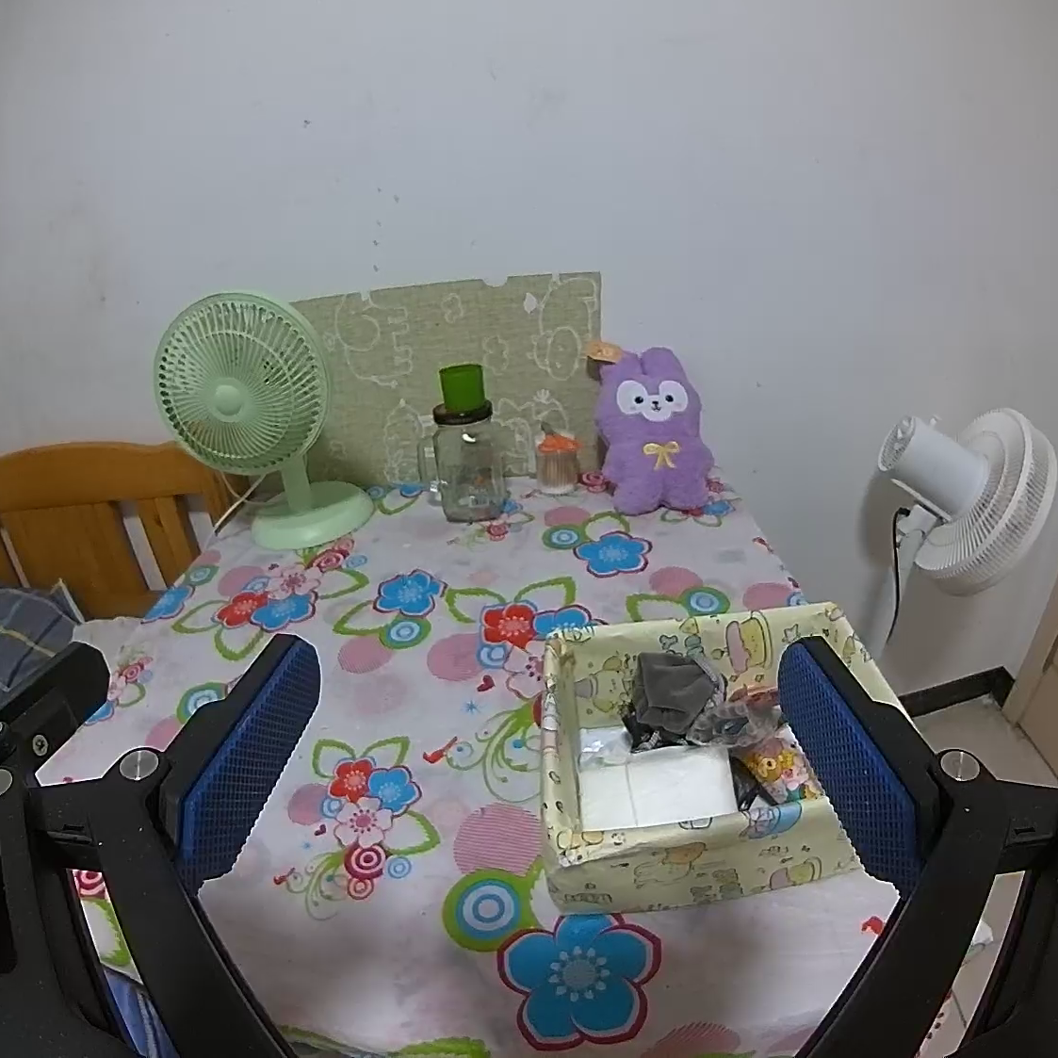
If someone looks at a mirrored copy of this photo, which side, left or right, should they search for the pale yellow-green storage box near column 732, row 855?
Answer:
left
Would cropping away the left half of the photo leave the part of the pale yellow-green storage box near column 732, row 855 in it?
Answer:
yes
